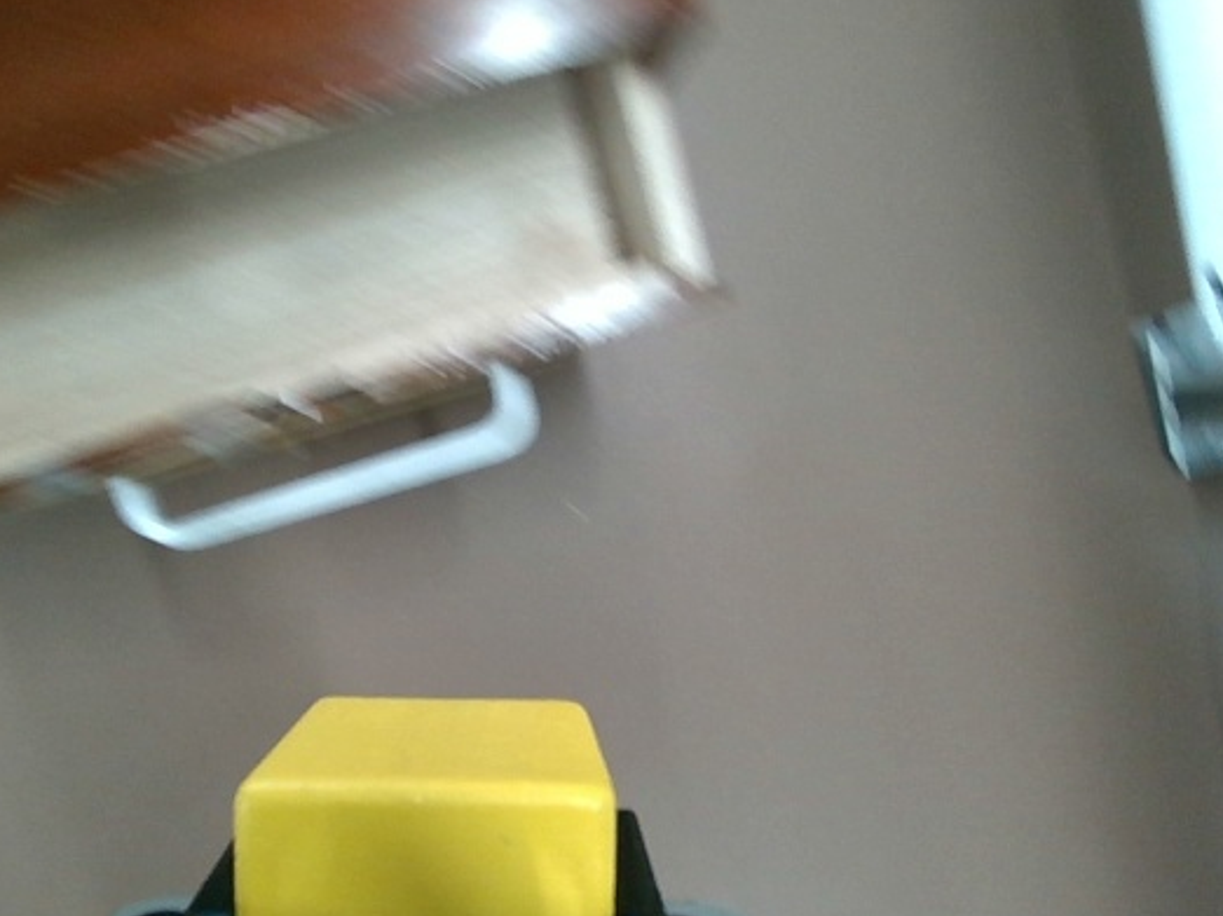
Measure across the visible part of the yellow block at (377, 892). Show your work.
Actual size ≈ 4.9 cm
Endpoints: (237, 892), (612, 892)
Apparent size = 612 - 237 = 375 px
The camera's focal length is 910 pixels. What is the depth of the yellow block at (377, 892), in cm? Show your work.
Depth = focal length × actual size / apparent size = 910 × 4.9 / 375 = 11.9 cm
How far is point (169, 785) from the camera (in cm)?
52.8
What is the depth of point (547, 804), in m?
0.117
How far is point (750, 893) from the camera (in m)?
0.567
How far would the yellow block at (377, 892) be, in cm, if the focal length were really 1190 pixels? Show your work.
Depth = focal length × actual size / apparent size = 1190 × 4.9 / 375 = 15.5 cm
